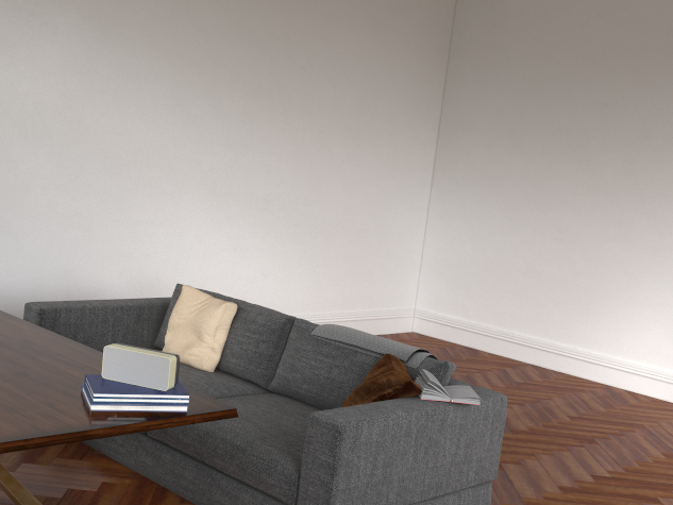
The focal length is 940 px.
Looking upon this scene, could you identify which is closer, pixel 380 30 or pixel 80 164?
pixel 80 164

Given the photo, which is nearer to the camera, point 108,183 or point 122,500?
point 122,500

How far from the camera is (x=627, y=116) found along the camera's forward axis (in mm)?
8272

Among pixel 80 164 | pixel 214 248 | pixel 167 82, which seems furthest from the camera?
pixel 214 248

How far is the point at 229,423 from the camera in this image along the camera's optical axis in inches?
177

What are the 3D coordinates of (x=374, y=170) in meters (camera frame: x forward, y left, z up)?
(9.05, -0.36, 0.77)

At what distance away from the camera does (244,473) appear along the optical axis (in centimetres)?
418

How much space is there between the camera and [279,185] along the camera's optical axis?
8184mm

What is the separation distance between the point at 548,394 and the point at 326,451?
422 centimetres

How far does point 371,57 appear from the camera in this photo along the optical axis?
28.8 ft

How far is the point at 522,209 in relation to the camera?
8.97m

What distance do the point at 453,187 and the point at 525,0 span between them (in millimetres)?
1871

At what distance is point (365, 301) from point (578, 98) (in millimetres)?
2720

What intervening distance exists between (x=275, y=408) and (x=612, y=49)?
513 cm

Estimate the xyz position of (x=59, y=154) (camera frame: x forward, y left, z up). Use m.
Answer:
(6.61, 1.95, 0.69)

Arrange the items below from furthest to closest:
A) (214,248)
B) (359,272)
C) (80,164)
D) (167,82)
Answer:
(359,272) → (214,248) → (167,82) → (80,164)

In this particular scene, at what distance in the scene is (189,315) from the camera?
5.65 m

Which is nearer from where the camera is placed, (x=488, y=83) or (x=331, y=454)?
(x=331, y=454)

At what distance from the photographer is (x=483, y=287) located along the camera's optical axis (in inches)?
365

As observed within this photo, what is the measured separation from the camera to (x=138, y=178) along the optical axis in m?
7.12

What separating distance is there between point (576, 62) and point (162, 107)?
12.5 ft

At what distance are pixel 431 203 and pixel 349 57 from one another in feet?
6.22

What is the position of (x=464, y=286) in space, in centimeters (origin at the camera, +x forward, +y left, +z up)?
(942, -127, -34)
